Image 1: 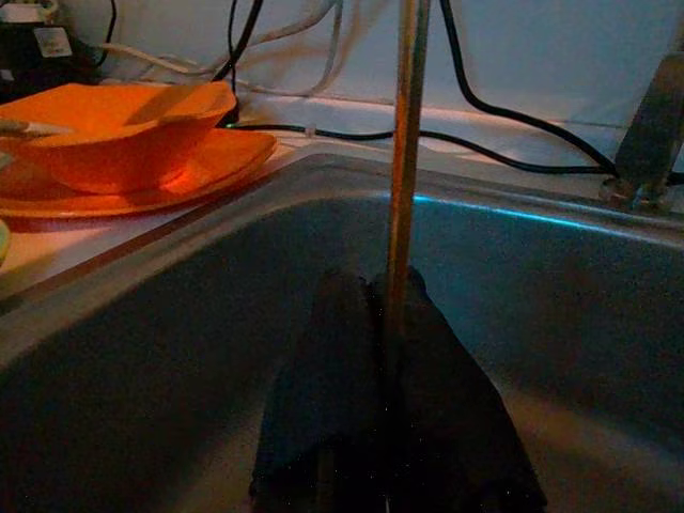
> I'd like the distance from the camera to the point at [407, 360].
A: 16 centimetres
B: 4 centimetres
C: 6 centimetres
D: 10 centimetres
C: 6 centimetres
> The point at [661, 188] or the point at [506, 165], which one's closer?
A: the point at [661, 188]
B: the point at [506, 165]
A: the point at [661, 188]
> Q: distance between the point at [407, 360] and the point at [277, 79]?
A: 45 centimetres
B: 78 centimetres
A: 45 centimetres
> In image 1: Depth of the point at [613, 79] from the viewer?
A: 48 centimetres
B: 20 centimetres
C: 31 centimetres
C: 31 centimetres
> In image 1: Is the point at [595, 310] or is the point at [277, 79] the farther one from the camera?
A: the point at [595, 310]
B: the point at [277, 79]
B: the point at [277, 79]
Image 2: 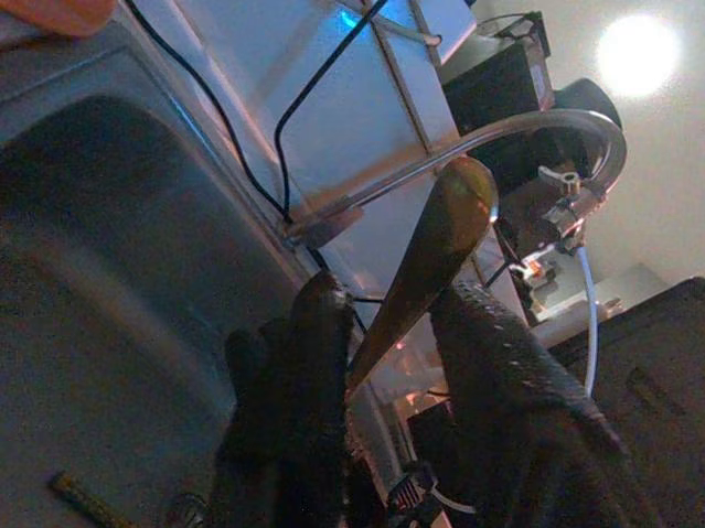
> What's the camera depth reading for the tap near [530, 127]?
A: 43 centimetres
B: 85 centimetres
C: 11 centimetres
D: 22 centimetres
A: 43 centimetres
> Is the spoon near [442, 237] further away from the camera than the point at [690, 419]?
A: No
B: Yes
A: No
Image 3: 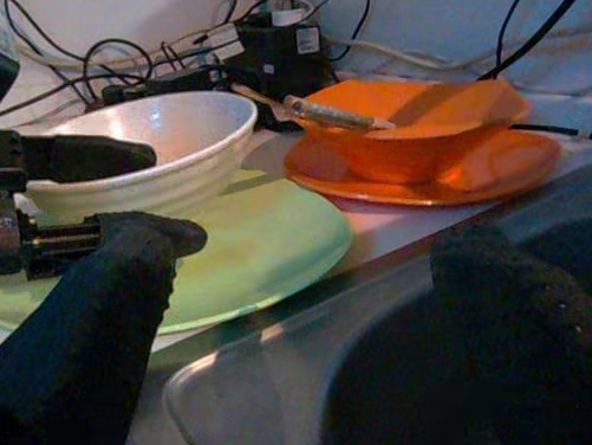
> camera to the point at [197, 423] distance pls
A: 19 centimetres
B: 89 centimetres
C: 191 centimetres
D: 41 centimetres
A: 19 centimetres
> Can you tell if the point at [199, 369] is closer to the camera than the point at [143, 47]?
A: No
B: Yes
B: Yes
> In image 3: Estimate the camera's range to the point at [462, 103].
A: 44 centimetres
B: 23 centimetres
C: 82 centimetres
A: 44 centimetres
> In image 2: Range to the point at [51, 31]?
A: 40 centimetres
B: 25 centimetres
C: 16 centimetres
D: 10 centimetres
B: 25 centimetres
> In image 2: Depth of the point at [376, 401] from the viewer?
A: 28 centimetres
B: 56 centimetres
B: 56 centimetres
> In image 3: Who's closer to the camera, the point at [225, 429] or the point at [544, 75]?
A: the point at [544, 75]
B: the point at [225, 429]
B: the point at [225, 429]
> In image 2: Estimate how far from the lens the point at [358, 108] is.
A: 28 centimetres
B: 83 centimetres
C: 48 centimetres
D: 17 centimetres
C: 48 centimetres
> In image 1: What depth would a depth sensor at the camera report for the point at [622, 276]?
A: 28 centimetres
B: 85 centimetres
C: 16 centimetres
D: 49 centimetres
A: 28 centimetres
